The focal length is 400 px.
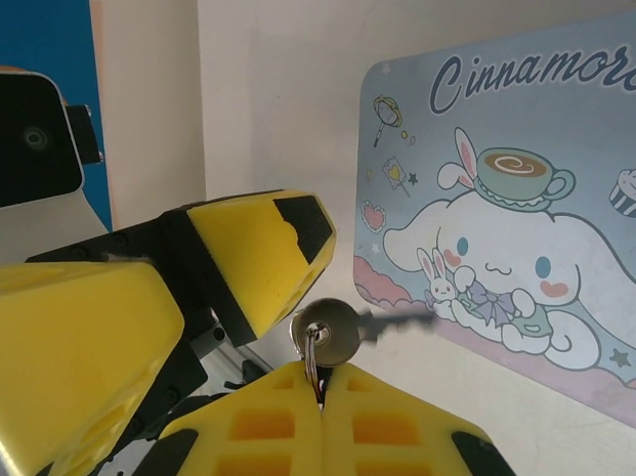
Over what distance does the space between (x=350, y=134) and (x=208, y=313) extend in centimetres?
21.4

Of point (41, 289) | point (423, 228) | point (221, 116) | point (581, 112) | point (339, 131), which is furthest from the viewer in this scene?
point (221, 116)

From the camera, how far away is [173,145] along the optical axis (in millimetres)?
667

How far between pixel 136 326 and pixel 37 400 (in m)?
0.019

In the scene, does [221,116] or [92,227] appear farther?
[221,116]

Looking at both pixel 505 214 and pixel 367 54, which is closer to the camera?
pixel 505 214

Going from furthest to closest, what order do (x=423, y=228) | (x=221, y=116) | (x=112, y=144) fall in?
(x=112, y=144)
(x=221, y=116)
(x=423, y=228)

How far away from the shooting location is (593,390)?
0.138 metres

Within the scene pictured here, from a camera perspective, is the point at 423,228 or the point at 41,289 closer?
the point at 41,289

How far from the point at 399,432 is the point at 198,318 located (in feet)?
0.397

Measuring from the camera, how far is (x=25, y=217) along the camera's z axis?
5.43 inches

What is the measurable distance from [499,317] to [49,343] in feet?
0.509

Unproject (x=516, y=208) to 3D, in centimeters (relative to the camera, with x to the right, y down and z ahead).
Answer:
(7.6, -1.1, 15.3)

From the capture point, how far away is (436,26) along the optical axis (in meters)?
0.258

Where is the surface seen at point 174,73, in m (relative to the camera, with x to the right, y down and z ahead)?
(-0.232, -0.267, 0.650)

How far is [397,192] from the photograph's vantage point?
0.202 meters

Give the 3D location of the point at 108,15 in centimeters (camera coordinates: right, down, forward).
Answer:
(-30.8, -32.6, 58.6)

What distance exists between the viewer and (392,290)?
0.213m

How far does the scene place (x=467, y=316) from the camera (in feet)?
0.581

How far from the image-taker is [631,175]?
122mm

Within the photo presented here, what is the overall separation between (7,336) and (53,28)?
65.6 centimetres

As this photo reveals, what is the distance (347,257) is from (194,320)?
0.206 meters

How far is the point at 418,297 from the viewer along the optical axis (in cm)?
19.9
